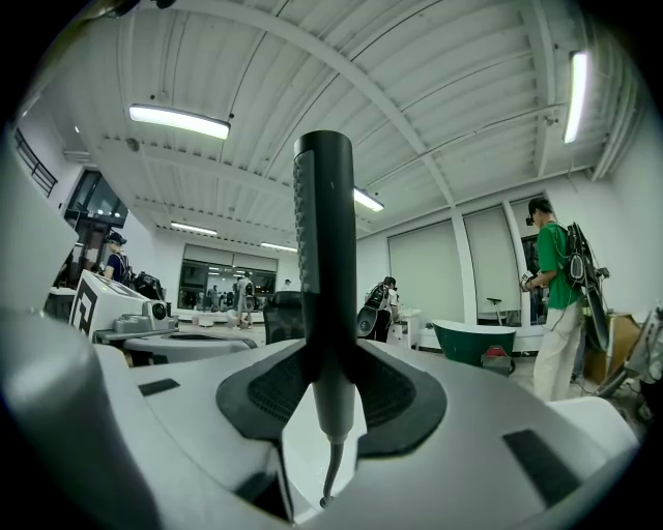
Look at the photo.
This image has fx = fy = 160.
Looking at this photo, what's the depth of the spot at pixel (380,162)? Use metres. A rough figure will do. Looks like 1.9 meters.
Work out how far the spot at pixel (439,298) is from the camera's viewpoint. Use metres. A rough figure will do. Depth: 2.7 meters.
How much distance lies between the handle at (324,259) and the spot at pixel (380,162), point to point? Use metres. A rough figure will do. They're about 2.4 meters apart.
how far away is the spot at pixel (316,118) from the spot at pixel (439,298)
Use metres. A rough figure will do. Best guess: 3.5 meters.
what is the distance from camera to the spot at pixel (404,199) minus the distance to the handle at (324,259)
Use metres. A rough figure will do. 2.7 meters behind.
